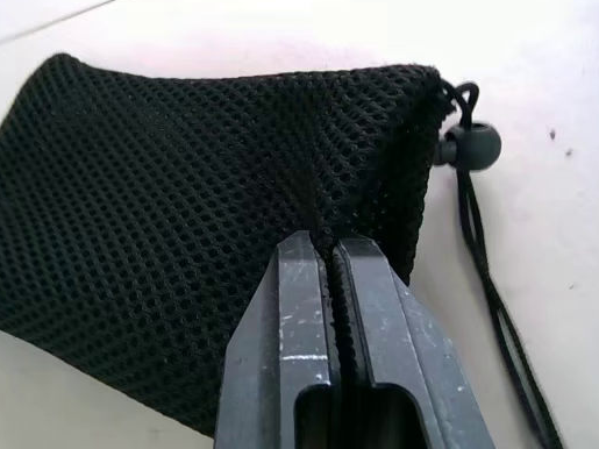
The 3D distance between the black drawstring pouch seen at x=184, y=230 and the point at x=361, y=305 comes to 0.06 meters.
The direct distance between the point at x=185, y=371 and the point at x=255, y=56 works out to 0.13 meters.
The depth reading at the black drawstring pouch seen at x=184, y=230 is 0.11 meters.
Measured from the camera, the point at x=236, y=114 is 0.12 meters away.
